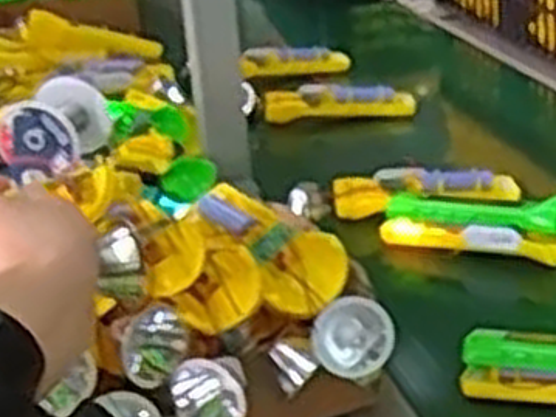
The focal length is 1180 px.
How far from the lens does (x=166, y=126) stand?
1218 millimetres

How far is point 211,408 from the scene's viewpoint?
64.4 cm

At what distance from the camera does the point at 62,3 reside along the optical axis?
5.117 feet

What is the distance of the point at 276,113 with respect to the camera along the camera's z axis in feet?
4.306

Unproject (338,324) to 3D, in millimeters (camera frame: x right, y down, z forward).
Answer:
(34, 65, 660)

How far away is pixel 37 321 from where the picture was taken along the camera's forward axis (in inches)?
19.14

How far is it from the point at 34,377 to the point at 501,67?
3.899 ft

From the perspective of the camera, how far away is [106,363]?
660 mm

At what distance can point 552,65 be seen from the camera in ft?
4.761

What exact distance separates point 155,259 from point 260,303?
74 mm

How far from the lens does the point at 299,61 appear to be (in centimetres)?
149.1

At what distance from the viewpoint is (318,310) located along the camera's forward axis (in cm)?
67.2

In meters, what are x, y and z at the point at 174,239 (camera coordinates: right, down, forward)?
(-0.059, 0.018, 0.713)

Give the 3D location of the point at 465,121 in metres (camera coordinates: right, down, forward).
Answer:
(0.267, -0.125, 1.669)

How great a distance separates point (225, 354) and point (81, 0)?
978 millimetres
